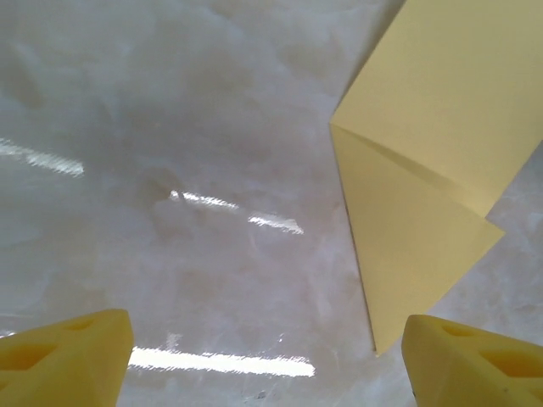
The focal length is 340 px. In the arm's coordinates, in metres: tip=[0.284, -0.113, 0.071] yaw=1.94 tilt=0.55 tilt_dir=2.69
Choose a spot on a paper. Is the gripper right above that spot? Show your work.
Paper: at (413, 171)
Going straight down, the gripper lands at: (214, 273)
Error right in the picture ~ 0.108 m
Error up in the picture ~ 0.045 m
Picture right, in the arm's axes = (cos(yaw), sin(yaw)) = (cos(1.94), sin(1.94)) = (-0.361, 0.933)
Picture up, in the arm's axes = (-sin(yaw), cos(yaw)) = (-0.933, -0.361)
Move = error right * picture right + error up * picture up = 0.108 * (-0.361, 0.933) + 0.045 * (-0.933, -0.361) = (-0.081, 0.085) m
Goal = tip + move = (0.284, -0.113) + (-0.081, 0.085) = (0.203, -0.028) m
Length of the move = sqrt((-0.081)**2 + 0.085**2) = 0.117 m
Lined up (within 0.02 m)? 0.117 >= 0.02, so no
